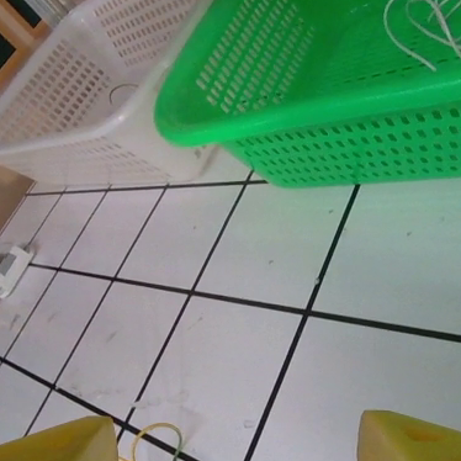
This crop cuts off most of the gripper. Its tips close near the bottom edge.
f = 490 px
(1) What is the depth gap between the gripper fingertips and the green basket seen at (x=291, y=77), along the approach direction only, in cm? A rough figure will do. Answer in JSON.
Solution: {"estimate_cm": 35}
(2) For the green basket seen at (x=291, y=77), what's the left/right correction for the gripper, in cm? A rough figure will do. Answer in JSON. Positive means right.
Solution: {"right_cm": 5}
